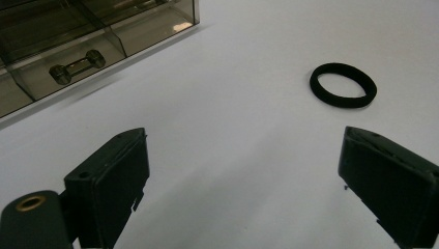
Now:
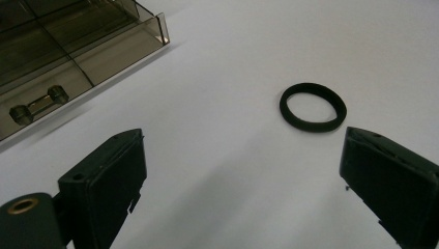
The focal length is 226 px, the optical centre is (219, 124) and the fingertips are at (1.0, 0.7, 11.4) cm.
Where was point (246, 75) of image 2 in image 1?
[275, 55]
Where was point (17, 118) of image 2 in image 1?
[56, 76]
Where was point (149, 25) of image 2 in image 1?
[178, 4]
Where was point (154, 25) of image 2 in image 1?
[187, 5]
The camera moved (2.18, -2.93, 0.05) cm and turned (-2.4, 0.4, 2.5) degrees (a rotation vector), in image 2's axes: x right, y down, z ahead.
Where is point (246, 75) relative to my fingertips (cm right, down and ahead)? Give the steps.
Match in image 1: (275, 55)
Lens distortion: small
Corrected for the turn = (275, 55) rotated by (2.4, -0.4, -2.5) degrees = (271, 42)
Shift in y = 42 - 75 = -33 px
Pixels from centre = 42 - 124 = -82 px
Depth = (focal length * move down - pixels from centre * move ahead) / shift = (226 * (-2.93) - (-82) * 0.05) / (-33) = (-662.18 - (-4.1)) / (-33) = -658.08 / (-33) = 19.9 cm
Right of the camera = (x - centre x) * depth / focal length = (246 - 219) * 19.9 / 226 = 2.4 cm
Down from the camera = (y - centre y) * depth / focal length = (75 - 124) * 19.9 / 226 = -4.3 cm
Offset = (right, down, depth) - fingertips = (2.4, -4.3, 19.9) - (1.0, 0.7, 11.4) = (1.4, -5.0, 8.5) cm
Between the fingers? no
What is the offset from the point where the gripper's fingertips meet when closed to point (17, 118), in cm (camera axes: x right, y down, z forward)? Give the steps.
Match in image 1: (56, 76)
Lens distortion: small
Corrected for the turn = (56, 76) rotated by (2.4, -0.4, -2.5) degrees = (50, 73)
Shift in y = 73 - 118 = -45 px
Pixels from centre = 73 - 124 = -51 px
Depth = (focal length * move down - pixels from centre * move ahead) / shift = (226 * (-2.93) - (-51) * 0.05) / (-45) = (-662.18 - (-2.55)) / (-45) = -659.63 / (-45) = 14.7 cm
Right of the camera ~ -13.4 cm
Down from the camera ~ -0.4 cm
Offset = (right, down, depth) - fingertips = (-13.4, -0.4, 14.7) - (1.0, 0.7, 11.4) = (-14.4, -1.1, 3.3) cm
Between the fingers? no
